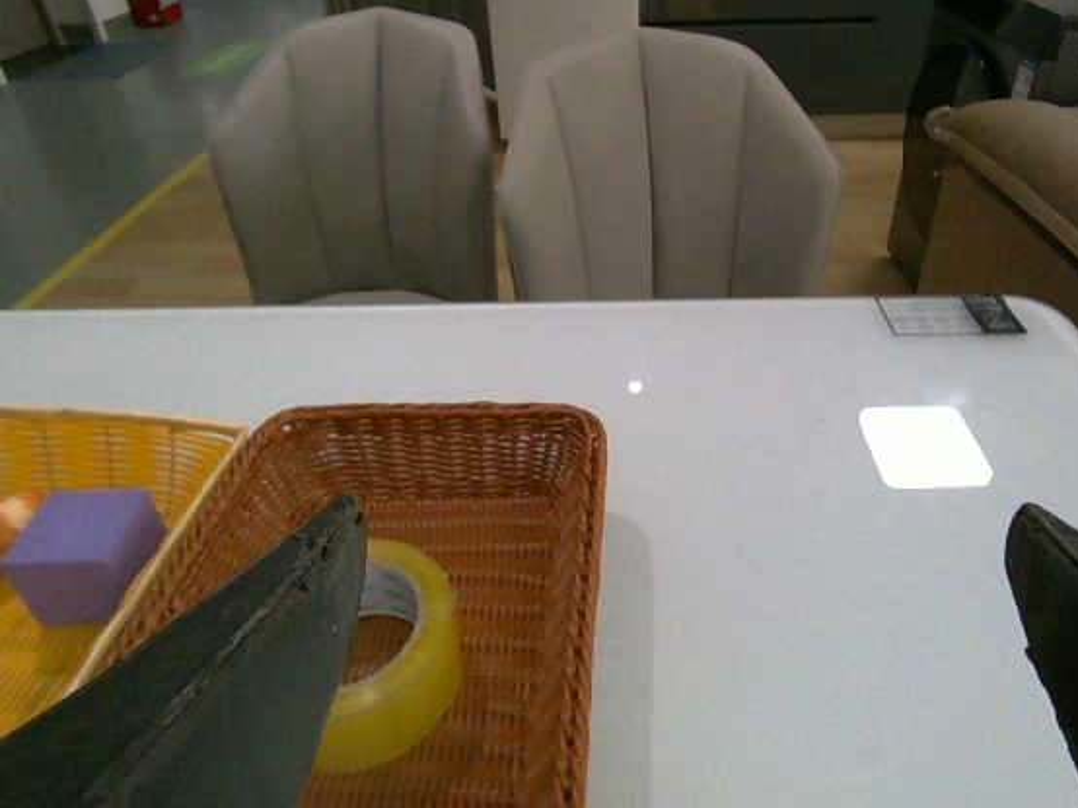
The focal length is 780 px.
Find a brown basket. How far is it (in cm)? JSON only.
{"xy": [489, 460], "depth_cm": 53.7}
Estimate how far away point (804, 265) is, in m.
1.069
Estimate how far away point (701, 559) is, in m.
0.525
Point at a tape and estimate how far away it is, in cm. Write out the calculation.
Position in the image: (399, 662)
Edge pixels: (377, 766), (429, 556)
Size in the image = √((429 − 377)² + (766 − 556)²) = 216 px
True size ≈ 10.6 cm
Distance = focal length × true size / size in the image = 780 × 10.6 / 216 = 38.3 cm
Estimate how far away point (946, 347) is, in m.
0.767
